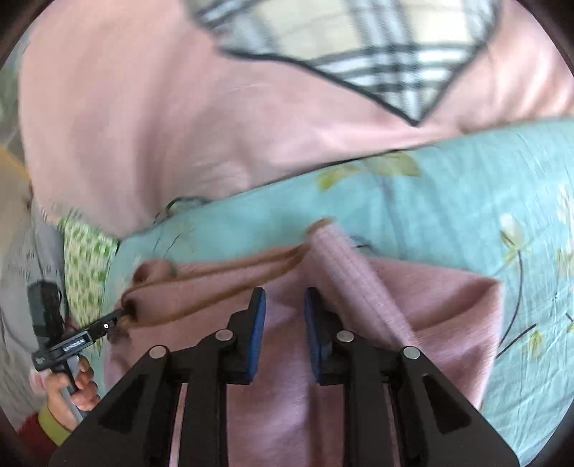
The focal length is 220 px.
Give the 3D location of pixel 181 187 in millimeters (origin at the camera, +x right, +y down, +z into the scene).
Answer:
(-117, -57, 227)

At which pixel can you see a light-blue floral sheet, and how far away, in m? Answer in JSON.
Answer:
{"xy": [466, 201], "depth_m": 0.080}

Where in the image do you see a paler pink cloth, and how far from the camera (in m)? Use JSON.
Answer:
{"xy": [144, 126], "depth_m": 0.144}

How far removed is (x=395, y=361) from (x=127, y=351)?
240 millimetres

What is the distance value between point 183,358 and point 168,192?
0.221 meters

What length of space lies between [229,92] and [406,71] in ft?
0.391

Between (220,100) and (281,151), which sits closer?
(220,100)

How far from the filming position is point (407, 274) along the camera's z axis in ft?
0.293

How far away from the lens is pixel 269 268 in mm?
131

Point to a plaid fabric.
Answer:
(377, 47)

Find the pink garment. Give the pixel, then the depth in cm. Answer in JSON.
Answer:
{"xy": [431, 305], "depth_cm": 8.0}

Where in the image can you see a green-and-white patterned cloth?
[86, 266]

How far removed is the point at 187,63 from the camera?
101mm

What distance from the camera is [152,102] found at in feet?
0.406

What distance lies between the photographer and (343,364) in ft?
0.216

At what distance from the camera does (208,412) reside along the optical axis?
4.2cm

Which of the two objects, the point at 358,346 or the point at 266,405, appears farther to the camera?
the point at 266,405

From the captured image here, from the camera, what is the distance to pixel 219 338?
0.241ft

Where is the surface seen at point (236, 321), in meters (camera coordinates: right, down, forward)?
(-0.020, 0.035, 0.087)

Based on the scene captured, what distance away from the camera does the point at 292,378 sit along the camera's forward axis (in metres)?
0.101

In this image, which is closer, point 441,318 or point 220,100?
point 441,318

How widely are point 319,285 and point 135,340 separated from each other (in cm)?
18.6
